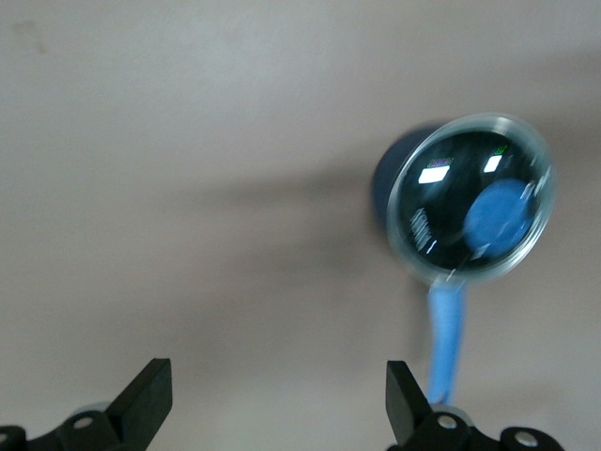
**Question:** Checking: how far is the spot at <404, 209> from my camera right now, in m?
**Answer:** I'd say 0.369 meters.

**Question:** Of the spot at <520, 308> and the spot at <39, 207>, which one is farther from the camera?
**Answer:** The spot at <520, 308> is farther.

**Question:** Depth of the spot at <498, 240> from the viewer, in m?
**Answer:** Close to 0.378 meters.

